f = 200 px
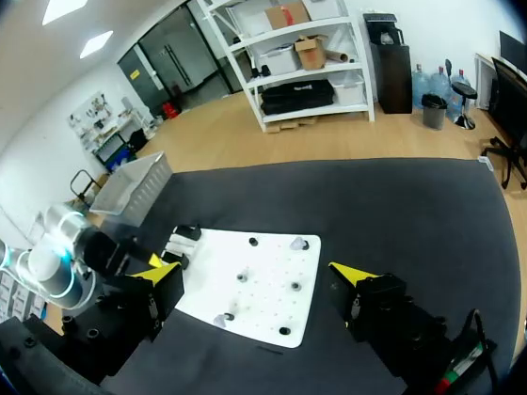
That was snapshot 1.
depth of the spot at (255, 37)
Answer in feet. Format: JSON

{"answer_ft": 4.0}

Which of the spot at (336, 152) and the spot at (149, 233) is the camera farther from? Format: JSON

{"answer": "spot at (336, 152)"}

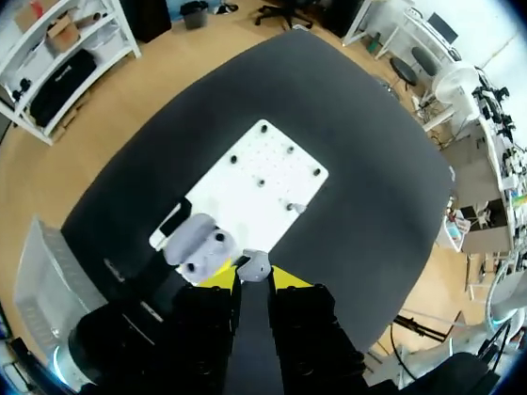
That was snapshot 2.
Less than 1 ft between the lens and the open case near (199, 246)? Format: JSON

{"answer": true}

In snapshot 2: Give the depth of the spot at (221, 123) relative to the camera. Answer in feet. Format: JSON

{"answer_ft": 1.1}

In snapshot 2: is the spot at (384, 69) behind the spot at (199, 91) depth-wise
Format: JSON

{"answer": true}

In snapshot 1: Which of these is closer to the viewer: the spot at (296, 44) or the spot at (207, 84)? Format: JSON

{"answer": "spot at (296, 44)"}

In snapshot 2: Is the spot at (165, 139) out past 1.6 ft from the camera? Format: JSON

{"answer": false}

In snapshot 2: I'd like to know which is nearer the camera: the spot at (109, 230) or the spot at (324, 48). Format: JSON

{"answer": "spot at (109, 230)"}

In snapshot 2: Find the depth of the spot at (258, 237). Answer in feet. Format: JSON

{"answer_ft": 1.0}

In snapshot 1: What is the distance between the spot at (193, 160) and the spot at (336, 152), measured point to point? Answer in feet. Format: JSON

{"answer_ft": 5.2}

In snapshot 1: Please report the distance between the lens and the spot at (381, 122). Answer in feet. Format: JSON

{"answer_ft": 5.0}

